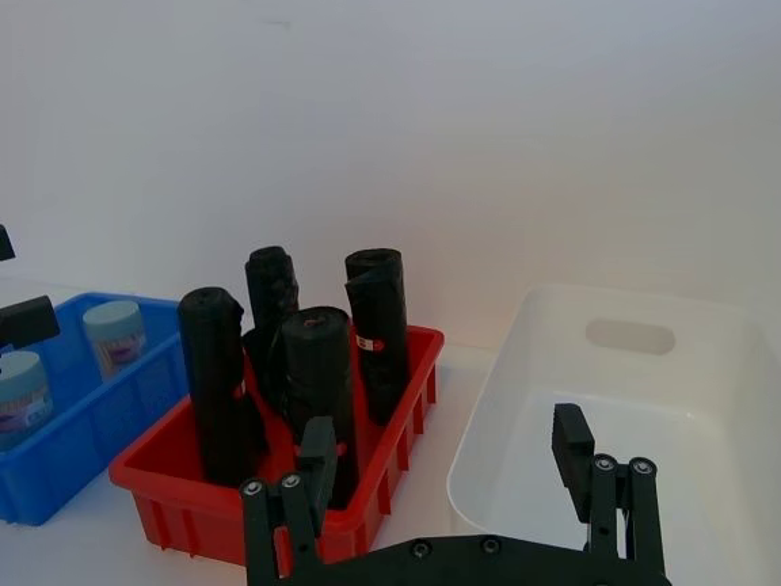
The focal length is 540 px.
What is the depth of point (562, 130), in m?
0.501
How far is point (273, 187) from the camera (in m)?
0.615
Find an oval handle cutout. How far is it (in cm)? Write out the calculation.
Pixel: (625, 335)
Edges: (586, 331), (674, 342)
Span in the image = √((674 - 586)² + (342 - 331)²) = 89 px
True span ≈ 7.7 cm
Depth = focal length × true span / span in the image = 540 × 7.7 / 89 = 46.7 cm
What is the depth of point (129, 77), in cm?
61.2
